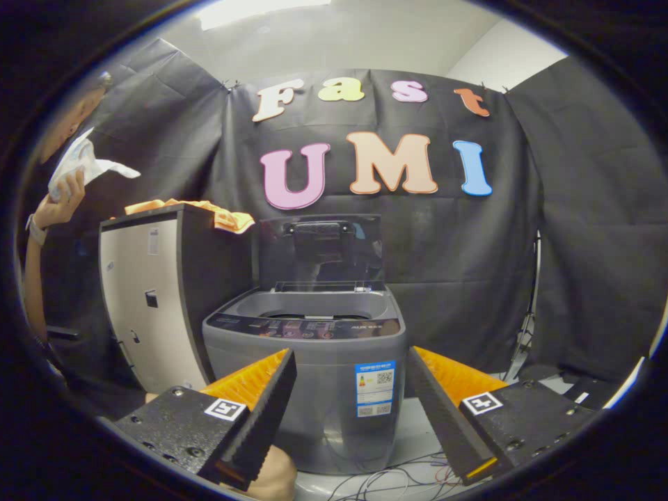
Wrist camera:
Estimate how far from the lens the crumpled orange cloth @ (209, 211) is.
0.412 meters
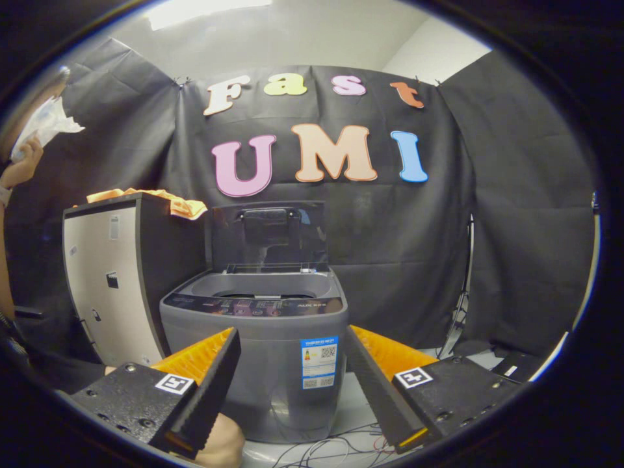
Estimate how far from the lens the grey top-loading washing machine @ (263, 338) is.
0.258 meters
